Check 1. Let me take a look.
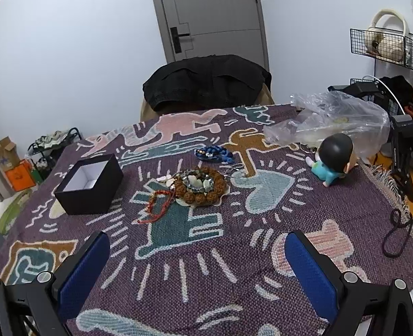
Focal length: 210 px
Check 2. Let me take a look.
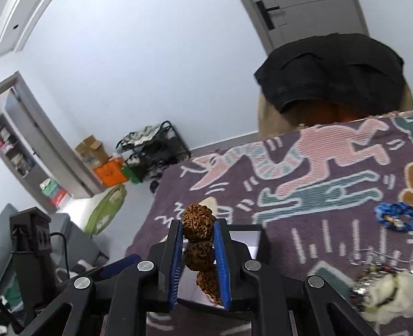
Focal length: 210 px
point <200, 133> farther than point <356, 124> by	63.7 inches
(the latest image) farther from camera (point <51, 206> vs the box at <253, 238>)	point <51, 206>
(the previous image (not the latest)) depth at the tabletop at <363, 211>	10.1 inches
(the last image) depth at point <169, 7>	48.4 inches
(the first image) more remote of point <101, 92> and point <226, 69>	point <101, 92>
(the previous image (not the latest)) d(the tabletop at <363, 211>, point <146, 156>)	18.4 inches
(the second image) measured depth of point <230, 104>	67.0 inches
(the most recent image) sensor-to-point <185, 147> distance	81.4 inches
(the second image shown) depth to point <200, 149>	81.9 inches
